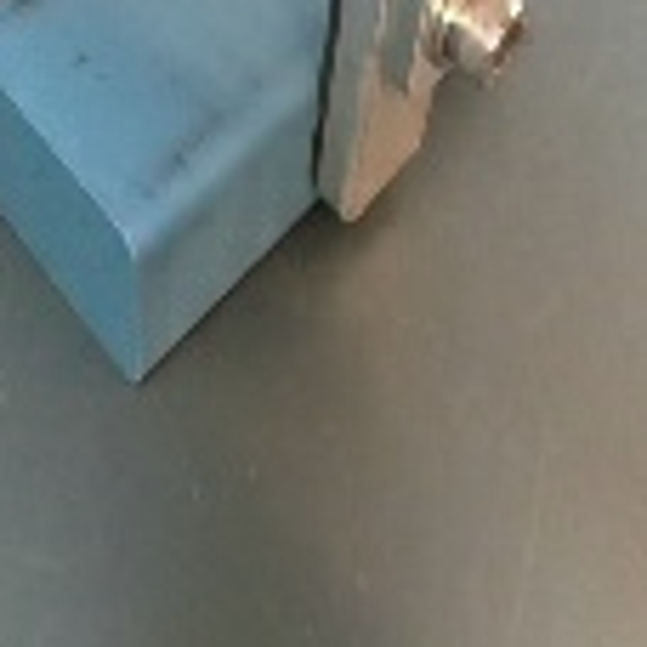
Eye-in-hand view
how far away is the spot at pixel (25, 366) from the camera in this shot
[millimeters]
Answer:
126 mm
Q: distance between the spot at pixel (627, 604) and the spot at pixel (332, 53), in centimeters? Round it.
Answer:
7 cm
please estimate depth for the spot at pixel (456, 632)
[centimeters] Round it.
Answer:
12 cm
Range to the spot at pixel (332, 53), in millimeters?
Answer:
127 mm
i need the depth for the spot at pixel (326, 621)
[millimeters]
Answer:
118 mm
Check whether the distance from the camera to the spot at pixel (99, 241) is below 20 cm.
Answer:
yes
